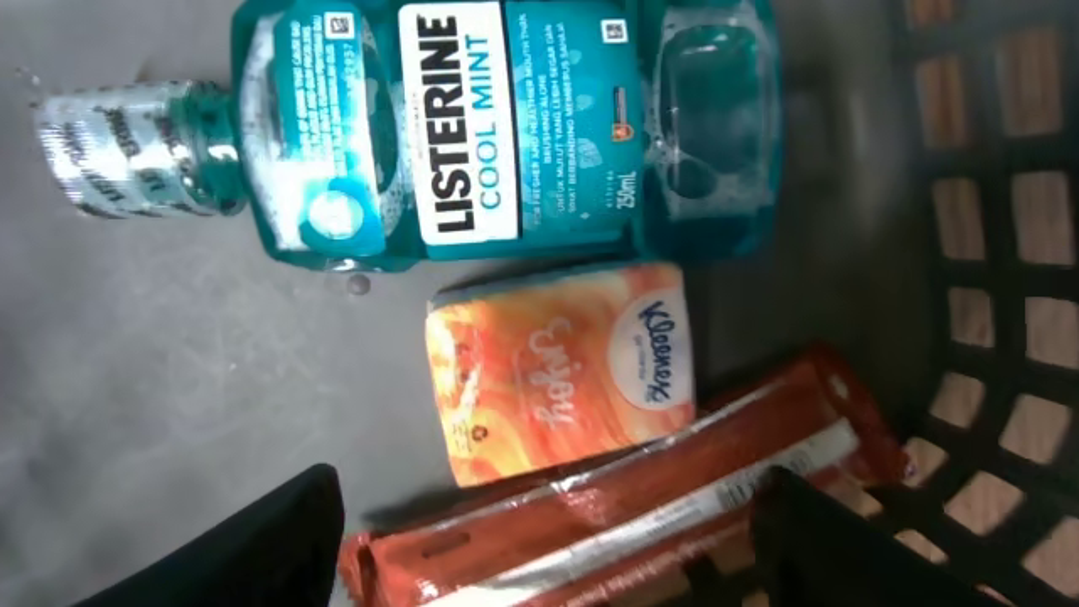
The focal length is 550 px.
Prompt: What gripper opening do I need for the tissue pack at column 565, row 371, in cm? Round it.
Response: It's about 7 cm across.

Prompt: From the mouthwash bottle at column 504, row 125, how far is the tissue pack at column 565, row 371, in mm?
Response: Roughly 67 mm in a straight line.

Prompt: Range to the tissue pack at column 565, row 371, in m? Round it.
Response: About 0.15 m.

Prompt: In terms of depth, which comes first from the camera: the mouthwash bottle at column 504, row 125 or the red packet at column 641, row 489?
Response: The mouthwash bottle, I think.

